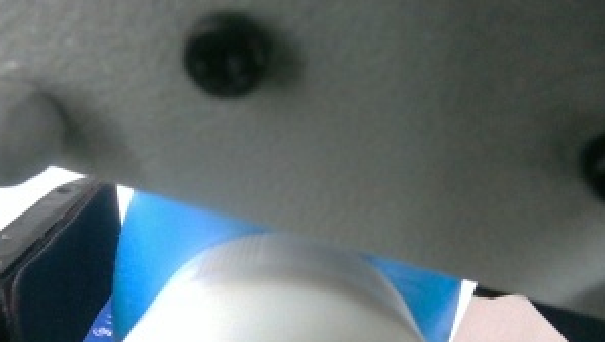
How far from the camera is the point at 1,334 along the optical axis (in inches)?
2.42

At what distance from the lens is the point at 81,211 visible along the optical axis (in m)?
0.080

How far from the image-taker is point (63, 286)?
74mm

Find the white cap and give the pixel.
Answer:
[276, 322]

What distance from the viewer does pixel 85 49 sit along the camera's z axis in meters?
0.049

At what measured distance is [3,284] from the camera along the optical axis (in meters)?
0.060
